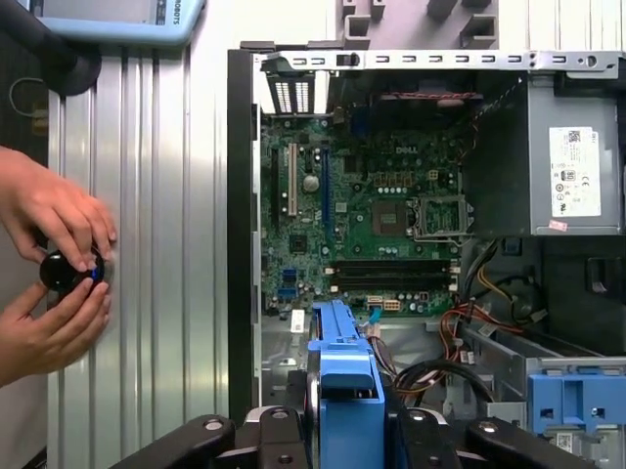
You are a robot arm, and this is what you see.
Looking through the camera, pixel (x=323, y=219) is about 18.4 in away.
Of the two, pixel (x=252, y=45) and pixel (x=424, y=424), the one nearest the camera is pixel (x=424, y=424).
As the crow flies, pixel (x=309, y=17) to pixel (x=424, y=424) is 20.3 in.
In the depth comparison of pixel (x=374, y=389) and pixel (x=78, y=29), the closer one is pixel (x=374, y=389).
Measured from the camera, pixel (x=309, y=17) is 19.4 in away.
Pixel (x=414, y=301) sits 18.4 in from the camera.
